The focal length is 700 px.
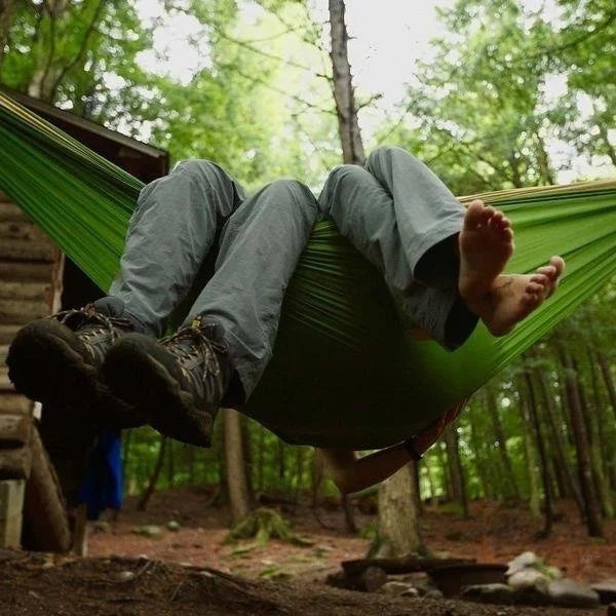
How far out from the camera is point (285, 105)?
785 centimetres

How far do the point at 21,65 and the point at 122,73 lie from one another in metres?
1.07

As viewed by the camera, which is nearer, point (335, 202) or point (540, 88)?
point (335, 202)

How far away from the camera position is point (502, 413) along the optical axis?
1153 cm

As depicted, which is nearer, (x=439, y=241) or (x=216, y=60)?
(x=439, y=241)

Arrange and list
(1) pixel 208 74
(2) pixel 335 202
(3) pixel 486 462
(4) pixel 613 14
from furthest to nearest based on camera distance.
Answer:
(3) pixel 486 462 → (1) pixel 208 74 → (4) pixel 613 14 → (2) pixel 335 202

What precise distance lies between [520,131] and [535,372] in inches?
130

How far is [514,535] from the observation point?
23.9 ft

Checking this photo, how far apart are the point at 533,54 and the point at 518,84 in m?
0.67

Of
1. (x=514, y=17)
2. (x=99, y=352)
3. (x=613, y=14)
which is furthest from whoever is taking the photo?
(x=514, y=17)

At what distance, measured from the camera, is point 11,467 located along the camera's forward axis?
128 inches

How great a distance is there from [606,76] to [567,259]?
422 centimetres

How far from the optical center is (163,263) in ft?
3.72

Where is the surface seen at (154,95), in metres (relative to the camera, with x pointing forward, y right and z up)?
(6.59, -1.45, 2.01)

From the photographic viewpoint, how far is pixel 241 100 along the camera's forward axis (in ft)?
23.9

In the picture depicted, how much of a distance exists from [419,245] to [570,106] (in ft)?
17.6

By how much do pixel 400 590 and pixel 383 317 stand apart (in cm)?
266

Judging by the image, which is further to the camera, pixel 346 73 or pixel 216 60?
pixel 216 60

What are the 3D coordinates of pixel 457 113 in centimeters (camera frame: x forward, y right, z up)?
(601, 129, 168)

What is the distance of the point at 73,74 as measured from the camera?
19.9 feet

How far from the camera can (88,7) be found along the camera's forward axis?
208 inches

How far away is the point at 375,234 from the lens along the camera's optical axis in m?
1.20

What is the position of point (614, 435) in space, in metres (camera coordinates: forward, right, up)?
(10.52, 4.63, -1.93)
